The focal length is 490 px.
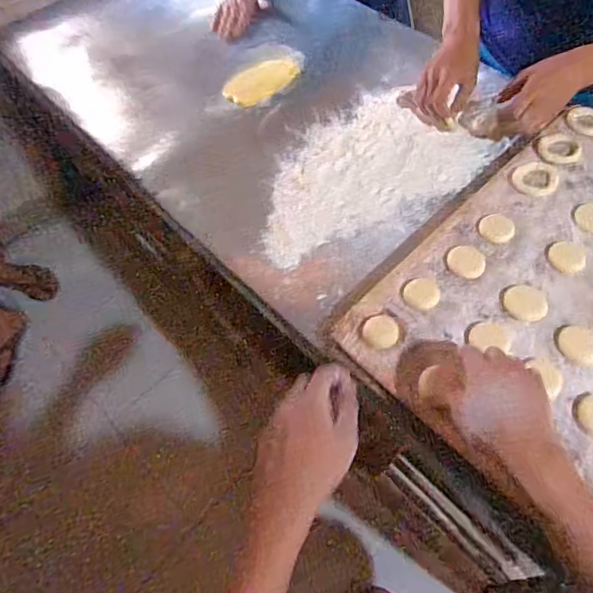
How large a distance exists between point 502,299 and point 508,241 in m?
0.091

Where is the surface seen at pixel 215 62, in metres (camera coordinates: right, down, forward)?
(-0.165, -0.491, 1.007)

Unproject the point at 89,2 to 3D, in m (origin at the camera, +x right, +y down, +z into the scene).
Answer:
(-0.493, -0.713, 1.195)

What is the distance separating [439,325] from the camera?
0.606 m

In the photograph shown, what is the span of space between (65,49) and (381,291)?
1025 mm

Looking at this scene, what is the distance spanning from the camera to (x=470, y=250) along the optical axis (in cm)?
63.7

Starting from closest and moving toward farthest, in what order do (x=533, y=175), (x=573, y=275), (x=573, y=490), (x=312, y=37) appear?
(x=573, y=490), (x=573, y=275), (x=533, y=175), (x=312, y=37)

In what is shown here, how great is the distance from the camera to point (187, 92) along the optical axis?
984 millimetres

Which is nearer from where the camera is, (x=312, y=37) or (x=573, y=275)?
(x=573, y=275)

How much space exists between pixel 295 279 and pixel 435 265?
0.652 ft

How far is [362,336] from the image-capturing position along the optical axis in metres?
0.614

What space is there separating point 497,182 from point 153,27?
81.6cm

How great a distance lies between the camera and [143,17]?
3.598ft

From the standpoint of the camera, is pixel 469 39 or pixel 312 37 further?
pixel 312 37

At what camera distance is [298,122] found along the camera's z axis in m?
0.876

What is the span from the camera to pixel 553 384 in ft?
1.795

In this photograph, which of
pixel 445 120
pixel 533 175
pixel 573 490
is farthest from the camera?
pixel 445 120

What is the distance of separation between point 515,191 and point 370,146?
25.4cm

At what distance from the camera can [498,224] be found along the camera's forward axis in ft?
2.153

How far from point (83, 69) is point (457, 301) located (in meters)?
1.096

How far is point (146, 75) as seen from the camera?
3.267 ft

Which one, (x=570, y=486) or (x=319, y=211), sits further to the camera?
(x=319, y=211)

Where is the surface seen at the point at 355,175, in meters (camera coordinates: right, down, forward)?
(0.098, -0.203, 0.792)
